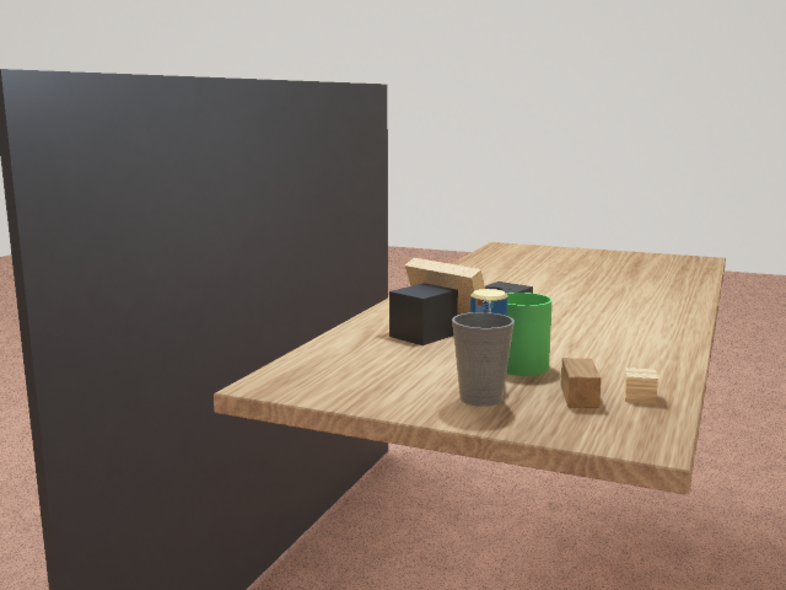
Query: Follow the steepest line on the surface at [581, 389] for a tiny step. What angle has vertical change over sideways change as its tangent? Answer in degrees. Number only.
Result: 90
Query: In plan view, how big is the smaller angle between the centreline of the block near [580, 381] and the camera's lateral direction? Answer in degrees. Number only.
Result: 85
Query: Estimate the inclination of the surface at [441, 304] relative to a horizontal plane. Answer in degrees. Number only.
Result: 90
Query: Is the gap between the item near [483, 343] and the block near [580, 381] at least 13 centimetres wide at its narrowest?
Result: no
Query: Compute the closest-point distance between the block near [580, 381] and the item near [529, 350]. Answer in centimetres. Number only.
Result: 6
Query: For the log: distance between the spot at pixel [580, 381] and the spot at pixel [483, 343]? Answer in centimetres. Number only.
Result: 14
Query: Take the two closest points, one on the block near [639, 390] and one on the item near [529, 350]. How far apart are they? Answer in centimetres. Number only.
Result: 13
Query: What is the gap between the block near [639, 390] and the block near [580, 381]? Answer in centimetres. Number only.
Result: 4
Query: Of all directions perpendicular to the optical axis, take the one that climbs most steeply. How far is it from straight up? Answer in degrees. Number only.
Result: 13
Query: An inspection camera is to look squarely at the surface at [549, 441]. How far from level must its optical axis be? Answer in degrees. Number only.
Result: 89
